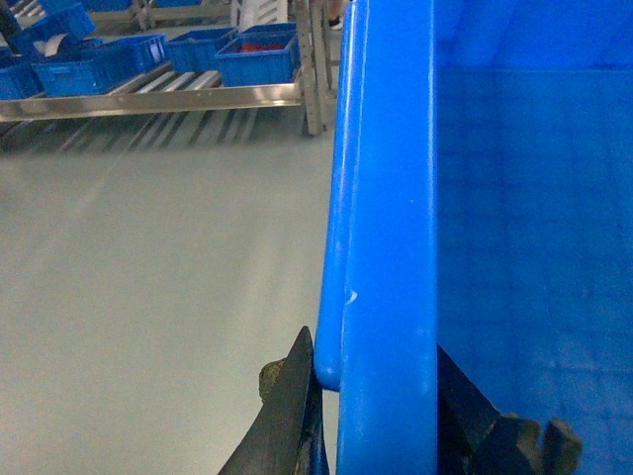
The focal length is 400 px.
**distance camera the surface at (520, 162)
Use centimetres. Answer in a sentence.**
That's 24.4 cm.

**Guess how far the surface at (510, 25) is from the lens. Use centimetres. Answer in a sentence.**
The surface at (510, 25) sits about 22.3 cm away.

**What is the distance between the camera and the surface at (369, 50) (centimetres)? Answer in a sentence.**
That's 8.0 cm.

**Depth reading at the surface at (576, 99) (centimetres)? Tell me briefly.**
Approximately 25.2 cm.

